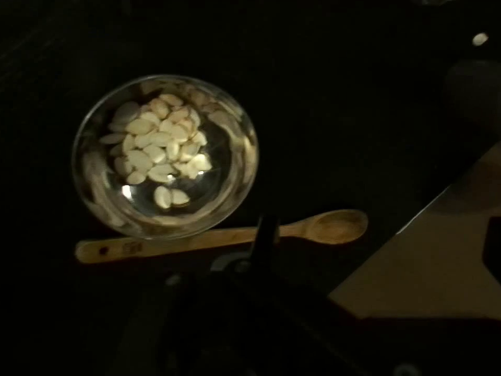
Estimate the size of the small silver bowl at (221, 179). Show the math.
Real size: about 11.8 cm
Edge pixels: (164, 74), (164, 239)
Apparent size = 239 - 74 = 165 px
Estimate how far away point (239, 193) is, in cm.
29.6
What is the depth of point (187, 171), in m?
0.310
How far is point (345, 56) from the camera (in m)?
0.355
